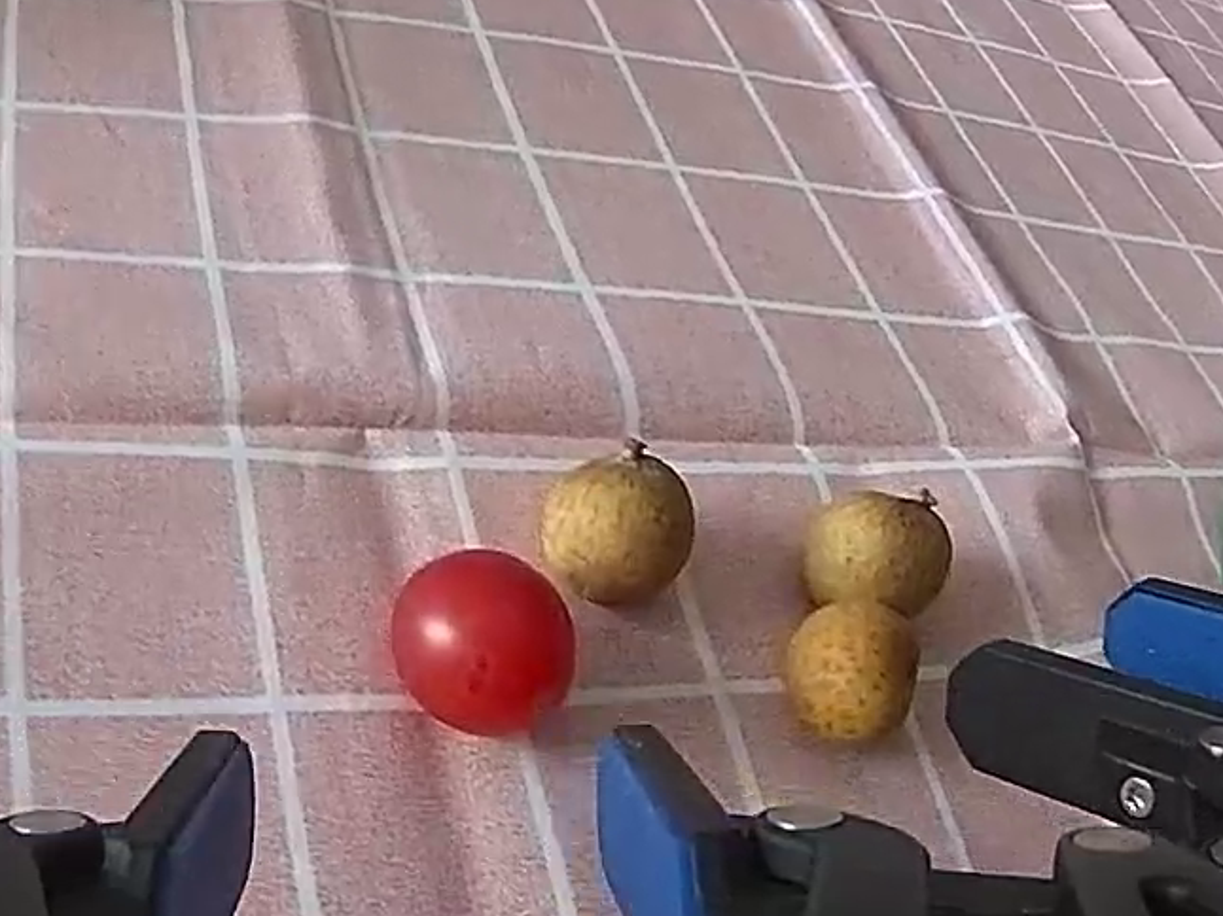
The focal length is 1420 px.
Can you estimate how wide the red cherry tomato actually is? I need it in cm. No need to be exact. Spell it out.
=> Three centimetres
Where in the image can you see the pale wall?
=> Not in frame
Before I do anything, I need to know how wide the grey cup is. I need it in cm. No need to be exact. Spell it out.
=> Not in this picture
